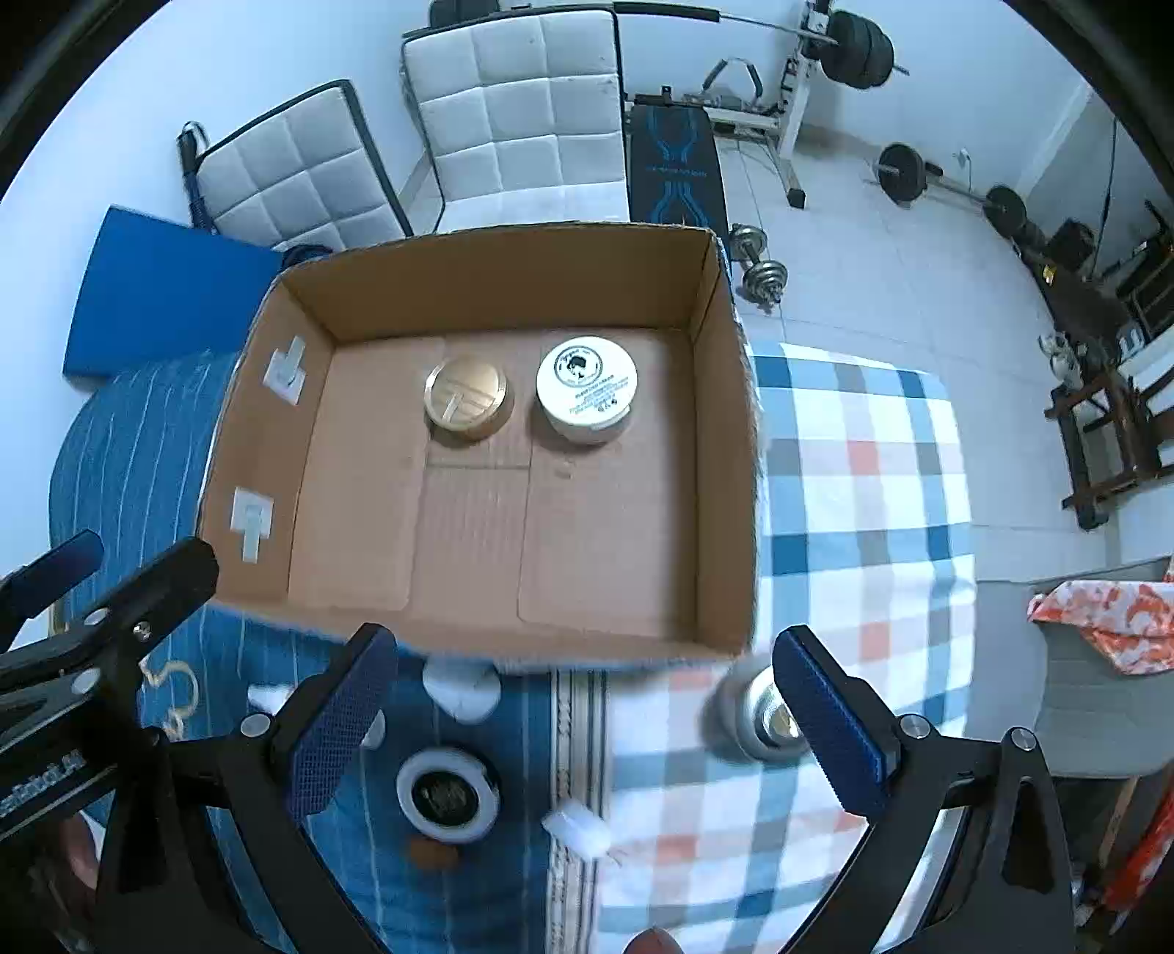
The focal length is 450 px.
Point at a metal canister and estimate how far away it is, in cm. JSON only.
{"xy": [756, 723], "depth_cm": 23.8}
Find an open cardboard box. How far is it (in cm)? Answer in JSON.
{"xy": [734, 470], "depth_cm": 23.4}
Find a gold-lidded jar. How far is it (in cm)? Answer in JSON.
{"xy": [466, 397], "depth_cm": 31.6}
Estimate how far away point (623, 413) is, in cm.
29.2
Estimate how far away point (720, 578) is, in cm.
24.8
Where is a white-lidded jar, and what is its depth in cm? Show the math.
Location: (585, 387)
Edge pixels: (537, 374), (632, 405)
Size in the image = √((632 − 537)² + (405 − 374)²) = 100 px
Actual size ≈ 6.8 cm
Distance = focal length × actual size / size in the image = 450 × 6.8 / 100 = 30.6 cm
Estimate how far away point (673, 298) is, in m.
0.309
